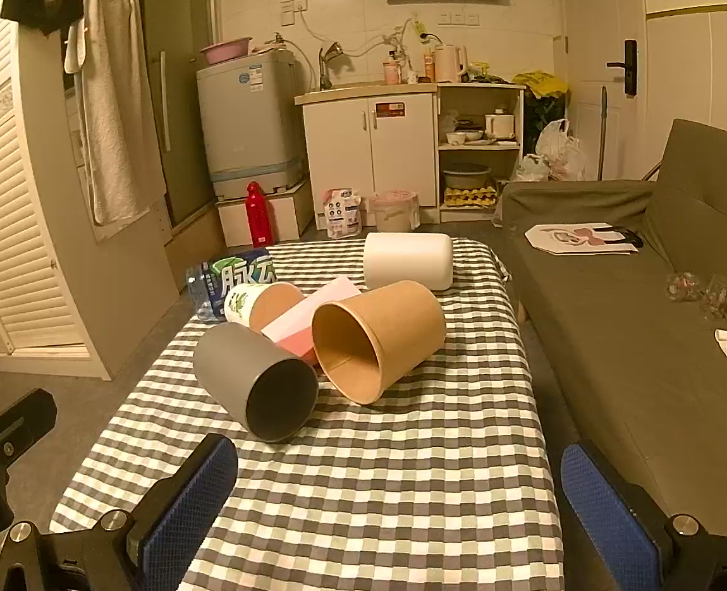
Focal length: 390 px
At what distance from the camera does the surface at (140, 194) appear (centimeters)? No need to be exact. around 136 centimeters
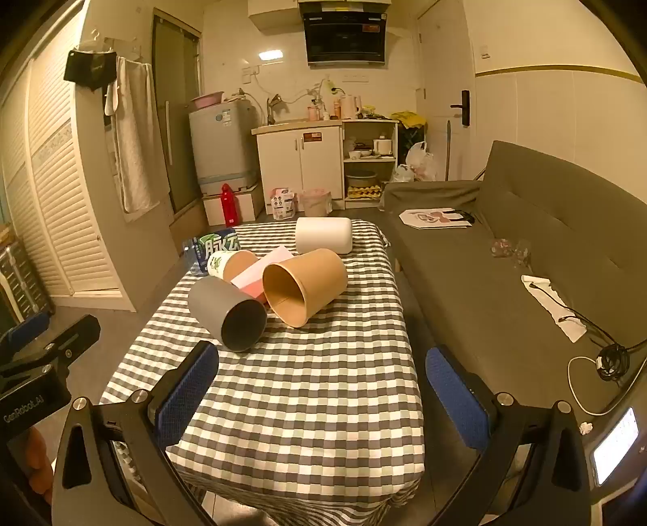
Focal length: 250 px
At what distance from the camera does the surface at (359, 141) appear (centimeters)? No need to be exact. around 203 centimeters
